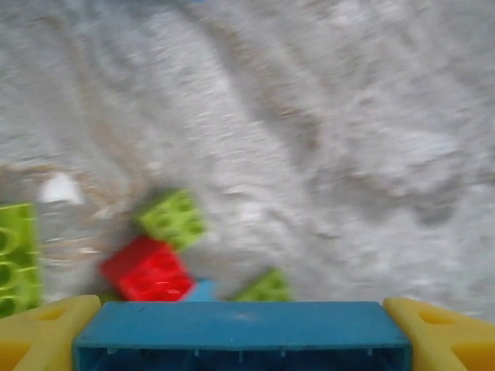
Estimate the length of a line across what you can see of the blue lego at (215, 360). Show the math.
Real span ≈ 6.1 cm
Endpoints: (74, 360), (410, 360)
Span in pixels = 410 − 74 = 336 px
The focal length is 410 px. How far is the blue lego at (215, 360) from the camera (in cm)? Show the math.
Depth = focal length × real span / span in pixels = 410 × 6.1 / 336 = 7.4 cm
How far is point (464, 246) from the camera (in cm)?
48.6
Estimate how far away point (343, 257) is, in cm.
35.8
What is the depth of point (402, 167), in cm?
41.3
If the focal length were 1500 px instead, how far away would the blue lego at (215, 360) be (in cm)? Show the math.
Depth = focal length × real span / span in pixels = 1500 × 6.1 / 336 = 27.2 cm
